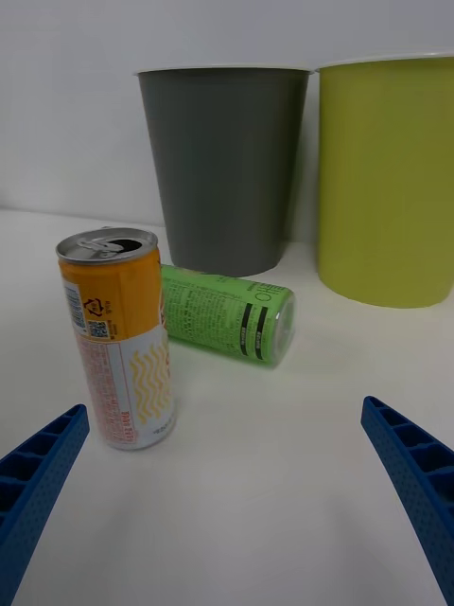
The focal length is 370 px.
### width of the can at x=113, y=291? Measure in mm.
About 48 mm, judging by the image.

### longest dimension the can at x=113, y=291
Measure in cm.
13.9 cm, roughly.

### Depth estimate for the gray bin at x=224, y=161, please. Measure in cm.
Maybe 39.4 cm.

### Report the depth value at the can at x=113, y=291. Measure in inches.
Around 7.2 in.

